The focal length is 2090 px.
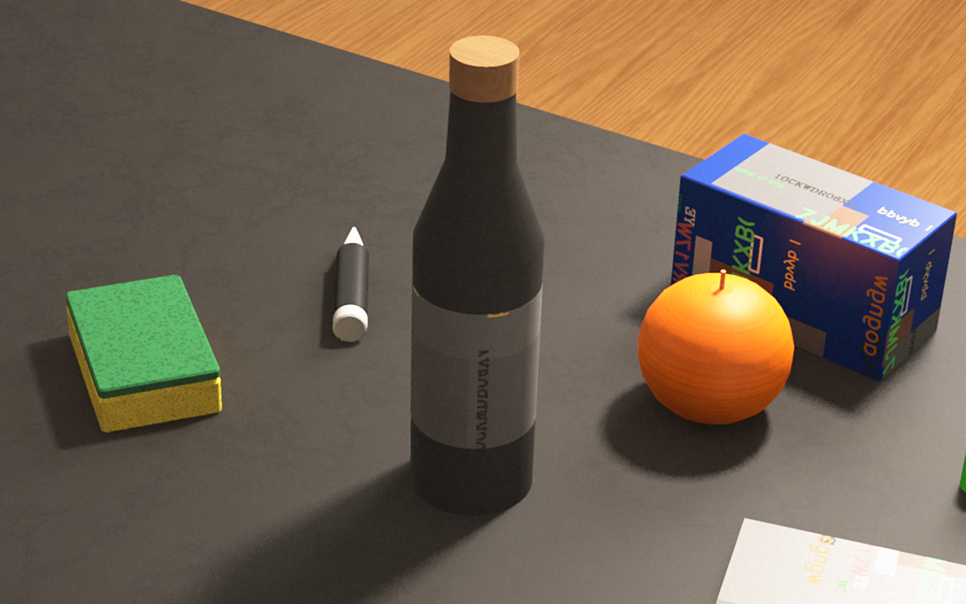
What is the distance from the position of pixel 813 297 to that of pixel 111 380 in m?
0.368

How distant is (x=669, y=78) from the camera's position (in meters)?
3.355

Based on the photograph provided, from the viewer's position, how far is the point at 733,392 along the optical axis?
102.7 cm

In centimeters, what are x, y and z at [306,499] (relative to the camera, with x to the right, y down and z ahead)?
(-8.5, 9.5, 100.6)

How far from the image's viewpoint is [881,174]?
3111mm

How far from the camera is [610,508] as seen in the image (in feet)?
3.303

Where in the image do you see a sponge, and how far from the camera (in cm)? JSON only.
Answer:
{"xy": [143, 353], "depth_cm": 105.7}

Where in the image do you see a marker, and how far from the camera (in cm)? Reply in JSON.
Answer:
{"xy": [351, 290], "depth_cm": 112.9}

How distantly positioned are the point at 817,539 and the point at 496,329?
0.183 meters

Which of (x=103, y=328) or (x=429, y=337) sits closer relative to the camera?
(x=429, y=337)

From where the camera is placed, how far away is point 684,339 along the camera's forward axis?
3.366ft

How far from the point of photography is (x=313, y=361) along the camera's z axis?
43.46 inches

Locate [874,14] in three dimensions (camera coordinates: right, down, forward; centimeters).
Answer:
(66.9, -49.1, 357.7)

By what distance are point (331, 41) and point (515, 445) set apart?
250.9 centimetres

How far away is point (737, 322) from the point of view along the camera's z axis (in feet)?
3.363

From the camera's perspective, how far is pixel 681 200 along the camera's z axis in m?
1.134

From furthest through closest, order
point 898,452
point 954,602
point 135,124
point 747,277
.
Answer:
1. point 135,124
2. point 747,277
3. point 898,452
4. point 954,602

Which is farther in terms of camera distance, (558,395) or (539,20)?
(539,20)

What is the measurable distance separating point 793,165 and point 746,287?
12.2 cm
